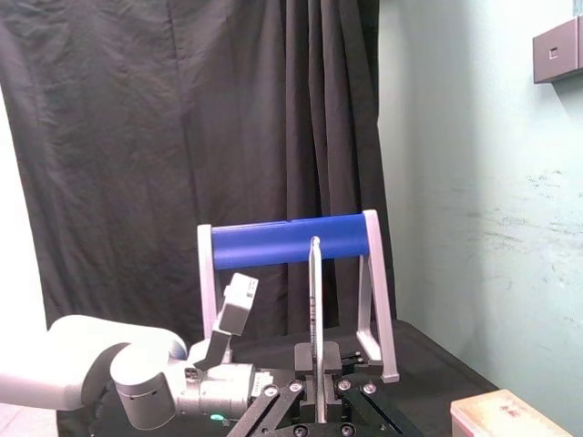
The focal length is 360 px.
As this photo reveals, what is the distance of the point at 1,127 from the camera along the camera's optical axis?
1325 mm

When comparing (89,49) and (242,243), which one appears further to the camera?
(89,49)

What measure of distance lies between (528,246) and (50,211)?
156.3 cm

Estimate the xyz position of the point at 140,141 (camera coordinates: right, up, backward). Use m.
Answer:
(-0.553, 0.297, -1.278)

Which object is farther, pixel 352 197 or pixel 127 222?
pixel 127 222

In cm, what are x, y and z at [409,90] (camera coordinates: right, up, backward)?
(37.3, 43.7, -116.7)

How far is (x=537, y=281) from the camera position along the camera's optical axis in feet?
2.543

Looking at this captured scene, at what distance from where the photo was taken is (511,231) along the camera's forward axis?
2.719ft

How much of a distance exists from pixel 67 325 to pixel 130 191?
96.6cm

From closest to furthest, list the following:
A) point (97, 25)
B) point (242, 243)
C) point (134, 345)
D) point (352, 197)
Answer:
1. point (134, 345)
2. point (242, 243)
3. point (352, 197)
4. point (97, 25)

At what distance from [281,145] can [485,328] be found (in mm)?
804

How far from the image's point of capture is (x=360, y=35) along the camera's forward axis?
907mm

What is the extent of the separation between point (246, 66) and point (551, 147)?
0.918 m

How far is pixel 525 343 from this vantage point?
0.831 meters

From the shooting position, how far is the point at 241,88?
1209mm

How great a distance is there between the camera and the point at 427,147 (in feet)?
3.638

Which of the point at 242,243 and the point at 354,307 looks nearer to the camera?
the point at 242,243

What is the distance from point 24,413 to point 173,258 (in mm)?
1021

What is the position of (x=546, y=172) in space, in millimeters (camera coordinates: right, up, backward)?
(510, 105, -723)

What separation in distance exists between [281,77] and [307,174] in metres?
0.333

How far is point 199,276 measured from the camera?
1.302 meters

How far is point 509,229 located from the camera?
2.737 ft

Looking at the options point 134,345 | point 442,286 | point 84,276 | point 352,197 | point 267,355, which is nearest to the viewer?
point 134,345
